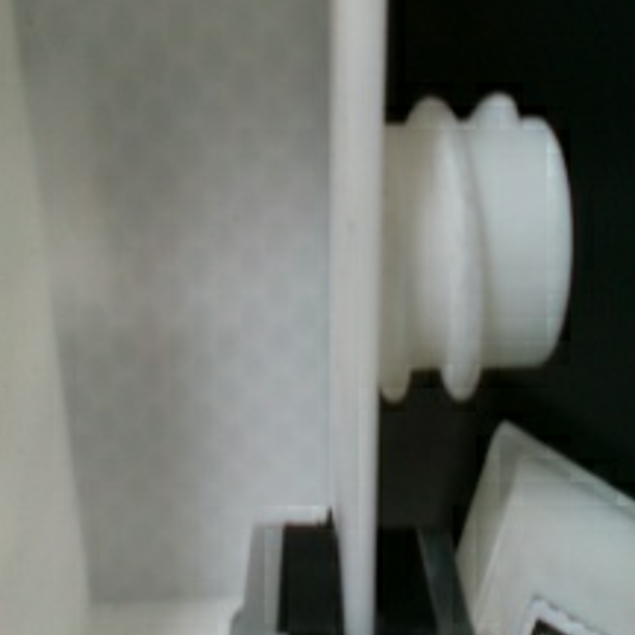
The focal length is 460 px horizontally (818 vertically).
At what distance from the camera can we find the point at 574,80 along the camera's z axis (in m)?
0.10

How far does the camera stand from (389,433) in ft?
0.37

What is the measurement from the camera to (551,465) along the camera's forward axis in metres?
0.11

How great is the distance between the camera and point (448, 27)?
0.10 meters

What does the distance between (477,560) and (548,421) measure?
2.5 centimetres

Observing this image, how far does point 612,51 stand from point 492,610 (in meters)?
0.07

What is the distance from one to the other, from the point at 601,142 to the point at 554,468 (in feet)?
0.14

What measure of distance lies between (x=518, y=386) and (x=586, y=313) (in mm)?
18

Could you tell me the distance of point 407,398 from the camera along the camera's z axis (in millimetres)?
110

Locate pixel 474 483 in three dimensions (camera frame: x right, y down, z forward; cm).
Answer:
(3.9, 2.3, 11.5)

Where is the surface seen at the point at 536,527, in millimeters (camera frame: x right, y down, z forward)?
(50, 27, 107)

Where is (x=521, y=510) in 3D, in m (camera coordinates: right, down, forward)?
(0.046, 0.025, 0.106)

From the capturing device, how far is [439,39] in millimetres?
96

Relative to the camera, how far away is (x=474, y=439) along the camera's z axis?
113 millimetres

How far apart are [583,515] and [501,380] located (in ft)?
0.08

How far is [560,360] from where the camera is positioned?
11.0cm

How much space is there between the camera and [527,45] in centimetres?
9.7
